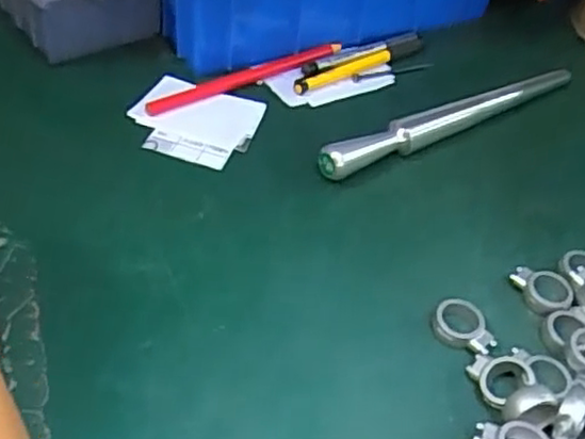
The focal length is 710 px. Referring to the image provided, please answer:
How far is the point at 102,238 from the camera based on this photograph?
40.4 centimetres

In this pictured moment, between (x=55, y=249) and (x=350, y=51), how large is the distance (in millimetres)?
272

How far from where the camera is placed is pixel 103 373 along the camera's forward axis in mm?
337

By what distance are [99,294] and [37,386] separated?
6.2cm

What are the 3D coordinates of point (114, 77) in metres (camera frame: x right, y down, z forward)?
(-0.128, -0.102, 0.509)

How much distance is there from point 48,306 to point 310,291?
0.449 ft

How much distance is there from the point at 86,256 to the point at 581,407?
0.871 ft

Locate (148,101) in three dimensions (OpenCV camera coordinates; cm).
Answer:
(-9.7, -7.9, 47.5)

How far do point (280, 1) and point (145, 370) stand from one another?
29.5 cm

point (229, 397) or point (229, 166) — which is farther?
point (229, 166)

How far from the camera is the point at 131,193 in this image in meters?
0.436

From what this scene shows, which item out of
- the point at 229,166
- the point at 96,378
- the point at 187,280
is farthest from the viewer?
the point at 229,166

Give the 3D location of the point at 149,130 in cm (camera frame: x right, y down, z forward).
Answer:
(-9.4, -5.8, 46.4)

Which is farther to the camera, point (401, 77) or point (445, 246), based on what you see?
point (401, 77)

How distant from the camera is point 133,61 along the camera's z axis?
52.2 centimetres

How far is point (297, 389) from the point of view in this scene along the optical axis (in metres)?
0.348

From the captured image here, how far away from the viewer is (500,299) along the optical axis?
39.7cm

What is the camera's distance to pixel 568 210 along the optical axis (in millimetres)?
456

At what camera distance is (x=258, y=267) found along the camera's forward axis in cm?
39.4

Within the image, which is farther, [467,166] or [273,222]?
[467,166]

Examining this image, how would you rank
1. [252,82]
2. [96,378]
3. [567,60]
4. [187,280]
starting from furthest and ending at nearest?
[567,60], [252,82], [187,280], [96,378]

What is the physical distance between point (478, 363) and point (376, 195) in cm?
13.5

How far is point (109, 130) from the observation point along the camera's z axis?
471 millimetres
